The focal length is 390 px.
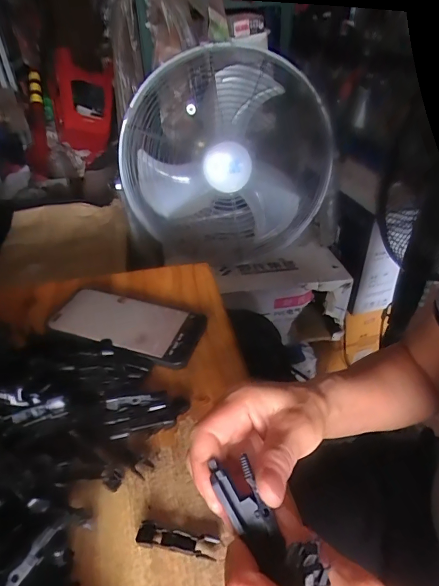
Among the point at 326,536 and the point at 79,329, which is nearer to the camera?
the point at 326,536

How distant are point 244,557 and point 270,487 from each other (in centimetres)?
3.5

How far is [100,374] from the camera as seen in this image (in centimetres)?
35.0

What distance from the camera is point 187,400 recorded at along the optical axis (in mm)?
353

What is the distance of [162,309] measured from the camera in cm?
44.8

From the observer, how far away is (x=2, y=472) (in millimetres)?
259

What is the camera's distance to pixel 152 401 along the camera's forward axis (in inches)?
13.62

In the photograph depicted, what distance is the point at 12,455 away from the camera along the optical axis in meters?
0.272

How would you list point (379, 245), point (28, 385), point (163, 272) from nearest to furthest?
1. point (28, 385)
2. point (163, 272)
3. point (379, 245)

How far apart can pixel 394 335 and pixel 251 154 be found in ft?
1.593

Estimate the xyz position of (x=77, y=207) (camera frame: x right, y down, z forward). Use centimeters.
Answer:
(-43.4, -26.3, 120.9)

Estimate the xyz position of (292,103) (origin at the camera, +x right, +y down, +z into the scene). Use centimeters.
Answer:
(15.4, -40.0, 83.4)

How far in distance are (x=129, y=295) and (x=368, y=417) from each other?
289 mm

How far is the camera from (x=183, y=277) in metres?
0.508

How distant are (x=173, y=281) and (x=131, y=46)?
0.416 meters

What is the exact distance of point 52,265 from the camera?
3.598 ft

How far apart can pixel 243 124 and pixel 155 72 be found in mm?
184

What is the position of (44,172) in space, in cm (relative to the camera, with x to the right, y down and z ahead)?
(-106.2, -73.2, 240.2)

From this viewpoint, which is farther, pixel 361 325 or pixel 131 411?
pixel 361 325

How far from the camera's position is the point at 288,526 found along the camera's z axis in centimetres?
21.1

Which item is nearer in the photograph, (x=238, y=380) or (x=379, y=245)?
(x=238, y=380)

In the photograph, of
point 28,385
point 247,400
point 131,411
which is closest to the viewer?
point 247,400

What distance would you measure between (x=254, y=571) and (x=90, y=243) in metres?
1.023
